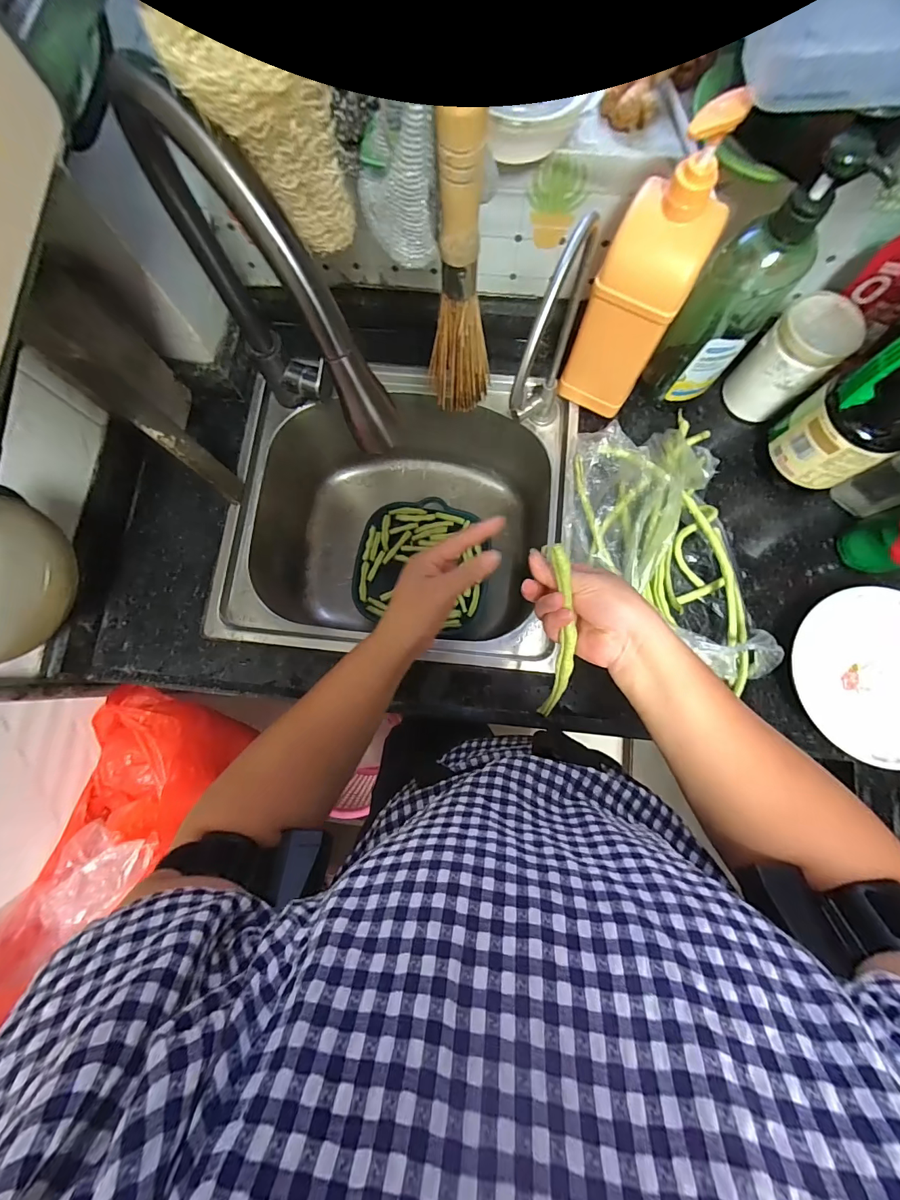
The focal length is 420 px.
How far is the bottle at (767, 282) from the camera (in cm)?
43.5
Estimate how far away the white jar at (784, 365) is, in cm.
52.0
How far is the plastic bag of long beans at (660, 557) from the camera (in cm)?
50.5
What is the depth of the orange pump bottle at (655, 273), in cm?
44.7
